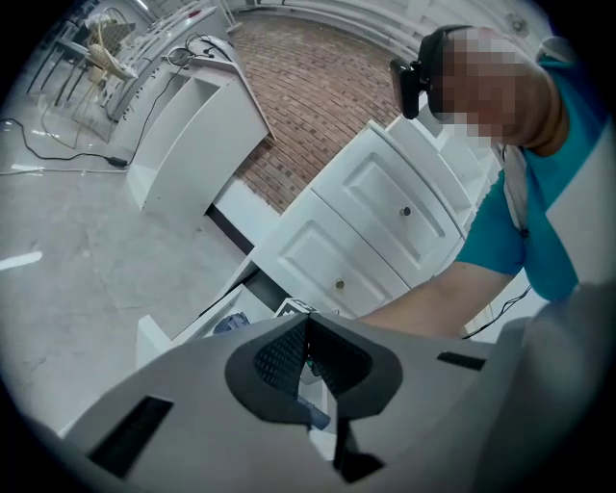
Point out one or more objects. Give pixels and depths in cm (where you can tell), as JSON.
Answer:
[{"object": "white panelled cabinet", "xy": [386, 212], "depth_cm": 30.4}, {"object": "brown brick wall", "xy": [318, 88]}]

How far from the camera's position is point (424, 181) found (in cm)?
28.4

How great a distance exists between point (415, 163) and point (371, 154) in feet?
0.38

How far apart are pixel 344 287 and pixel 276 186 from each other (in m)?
0.86

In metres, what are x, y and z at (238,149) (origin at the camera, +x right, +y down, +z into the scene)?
(-0.403, -0.564, 0.716)

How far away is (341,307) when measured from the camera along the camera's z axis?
334 mm

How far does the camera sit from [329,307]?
334 mm

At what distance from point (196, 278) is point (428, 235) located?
0.79m

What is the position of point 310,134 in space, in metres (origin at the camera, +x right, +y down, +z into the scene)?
(0.024, -0.796, 0.889)

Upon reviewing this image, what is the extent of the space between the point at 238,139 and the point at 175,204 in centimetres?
48.9

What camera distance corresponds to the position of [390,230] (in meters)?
0.31

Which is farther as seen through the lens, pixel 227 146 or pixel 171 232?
pixel 227 146

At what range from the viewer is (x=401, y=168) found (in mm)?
286

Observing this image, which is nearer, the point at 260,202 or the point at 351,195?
the point at 351,195

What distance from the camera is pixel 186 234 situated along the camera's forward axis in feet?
2.05

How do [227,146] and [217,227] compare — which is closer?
[227,146]

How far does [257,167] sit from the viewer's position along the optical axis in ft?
3.09

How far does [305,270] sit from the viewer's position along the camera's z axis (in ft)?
1.08
